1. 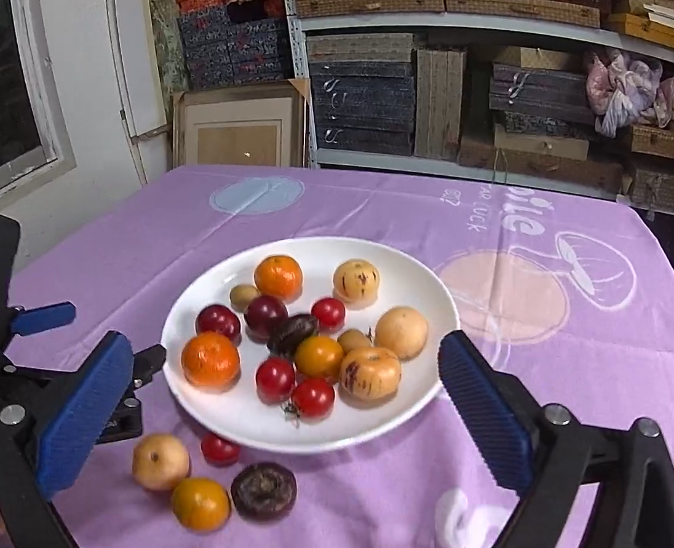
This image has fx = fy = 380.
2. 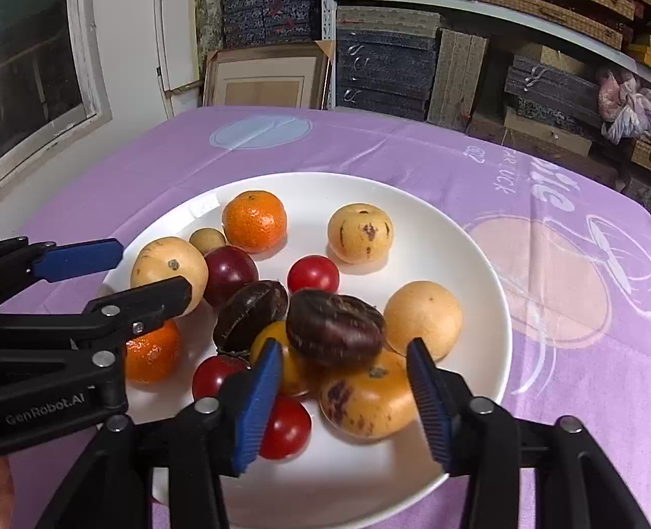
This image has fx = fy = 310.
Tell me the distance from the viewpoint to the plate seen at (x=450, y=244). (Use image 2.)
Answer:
8.0 inches or so.
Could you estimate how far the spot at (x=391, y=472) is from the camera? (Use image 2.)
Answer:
Roughly 4.4 inches from the viewpoint.
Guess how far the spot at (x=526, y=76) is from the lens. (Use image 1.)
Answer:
Its depth is about 39.3 inches.
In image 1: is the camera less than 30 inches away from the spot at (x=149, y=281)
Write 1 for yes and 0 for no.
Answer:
1
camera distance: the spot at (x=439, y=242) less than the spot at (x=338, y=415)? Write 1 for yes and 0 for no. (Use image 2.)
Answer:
0
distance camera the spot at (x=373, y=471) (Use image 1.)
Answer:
Close to 9.5 inches.
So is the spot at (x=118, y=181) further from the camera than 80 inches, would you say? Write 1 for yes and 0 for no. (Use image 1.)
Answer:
0
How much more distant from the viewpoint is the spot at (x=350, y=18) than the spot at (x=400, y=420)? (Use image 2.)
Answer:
Around 31.9 inches deeper.
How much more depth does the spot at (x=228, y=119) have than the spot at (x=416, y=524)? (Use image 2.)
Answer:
by 16.0 inches
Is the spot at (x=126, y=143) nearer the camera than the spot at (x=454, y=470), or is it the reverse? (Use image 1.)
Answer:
The spot at (x=454, y=470), by the look of it.
